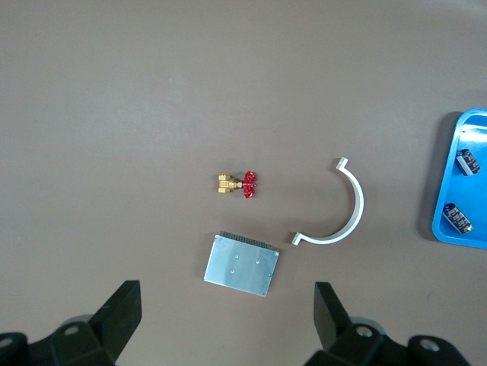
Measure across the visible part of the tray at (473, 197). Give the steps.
Actual span ≈ 25.0 cm
Edges: (459, 117), (459, 245)
Span in pixels = 245 − 117 = 128 px
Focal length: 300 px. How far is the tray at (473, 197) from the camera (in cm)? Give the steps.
Depth = focal length × actual span ÷ span in pixels = 300 × 25.0 ÷ 128 = 58.6 cm
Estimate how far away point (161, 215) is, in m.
0.612
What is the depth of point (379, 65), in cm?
57.0
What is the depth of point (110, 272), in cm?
62.8
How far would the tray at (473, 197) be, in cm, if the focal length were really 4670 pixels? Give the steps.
Depth = focal length × actual span ÷ span in pixels = 4670 × 25.0 ÷ 128 = 912.1 cm
